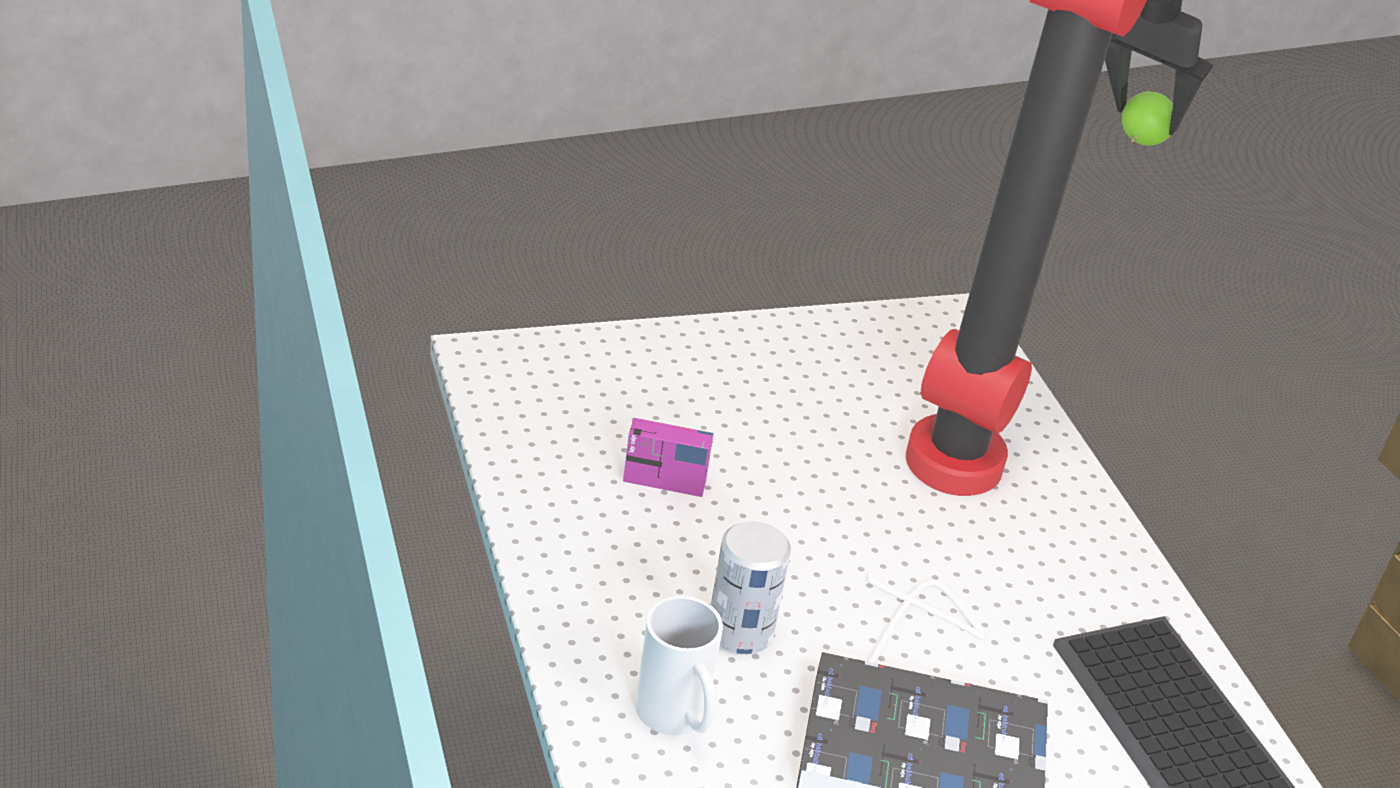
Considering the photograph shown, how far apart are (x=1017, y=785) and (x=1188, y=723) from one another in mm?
216

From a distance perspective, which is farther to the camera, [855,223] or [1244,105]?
[1244,105]

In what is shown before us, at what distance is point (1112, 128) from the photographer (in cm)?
461.5

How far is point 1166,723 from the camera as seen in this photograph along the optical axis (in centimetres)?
170.9

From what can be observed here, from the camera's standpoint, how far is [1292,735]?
9.873ft

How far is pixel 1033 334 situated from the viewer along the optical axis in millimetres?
3845

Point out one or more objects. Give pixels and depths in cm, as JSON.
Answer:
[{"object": "can", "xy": [750, 585], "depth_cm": 167.5}, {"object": "book", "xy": [918, 731], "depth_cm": 163.9}]

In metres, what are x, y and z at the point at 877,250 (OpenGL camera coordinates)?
(0.398, 0.322, -4.032)

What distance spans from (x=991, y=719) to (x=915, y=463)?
38.2 cm

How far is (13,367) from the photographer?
3366 mm

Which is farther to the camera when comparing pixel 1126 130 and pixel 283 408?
pixel 1126 130

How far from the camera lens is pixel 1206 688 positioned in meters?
1.75

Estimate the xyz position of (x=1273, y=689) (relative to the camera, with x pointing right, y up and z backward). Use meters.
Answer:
(0.986, -0.508, -3.089)

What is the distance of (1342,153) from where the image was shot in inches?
183.27

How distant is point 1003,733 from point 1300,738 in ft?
5.12

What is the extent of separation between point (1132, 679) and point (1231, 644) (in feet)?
4.96

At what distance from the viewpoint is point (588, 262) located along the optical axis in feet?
12.67

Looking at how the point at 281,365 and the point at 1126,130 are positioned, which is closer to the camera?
the point at 281,365
